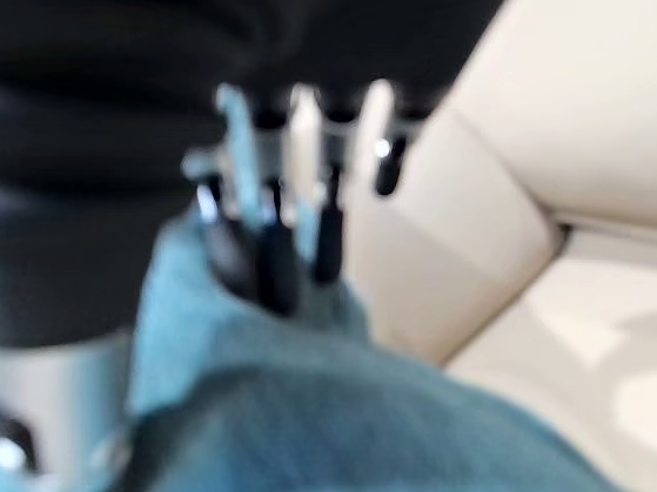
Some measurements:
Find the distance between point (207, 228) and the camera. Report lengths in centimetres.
11.9 centimetres
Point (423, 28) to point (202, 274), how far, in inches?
3.4 inches
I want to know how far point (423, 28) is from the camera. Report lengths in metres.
0.078 metres
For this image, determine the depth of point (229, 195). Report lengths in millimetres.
120 millimetres
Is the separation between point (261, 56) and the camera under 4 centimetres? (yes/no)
no
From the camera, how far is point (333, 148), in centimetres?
13.2 centimetres
